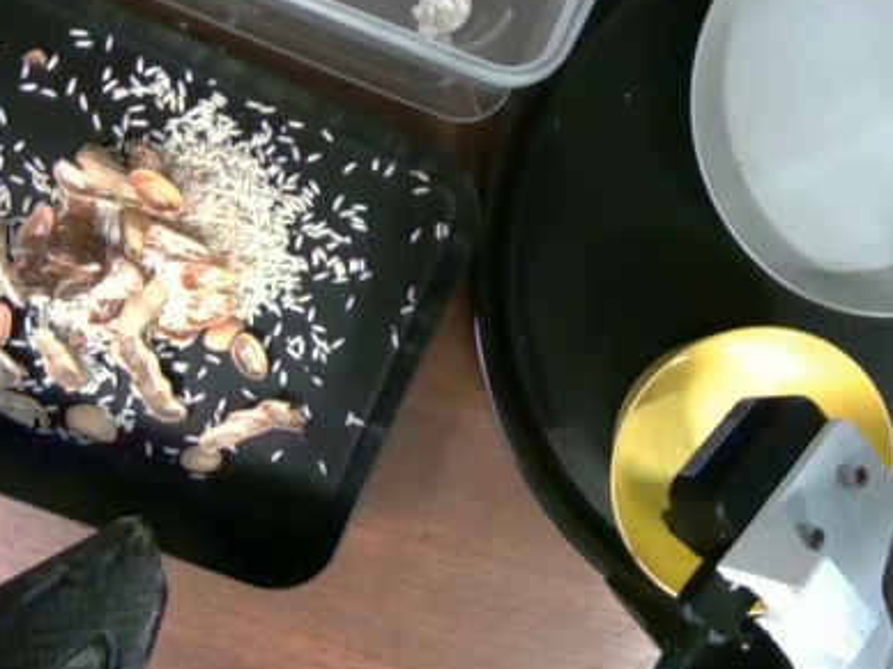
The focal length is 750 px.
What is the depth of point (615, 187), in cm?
33.1
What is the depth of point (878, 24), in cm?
33.4
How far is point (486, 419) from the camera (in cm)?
33.7
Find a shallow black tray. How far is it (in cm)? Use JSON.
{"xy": [249, 520], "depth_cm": 32.3}
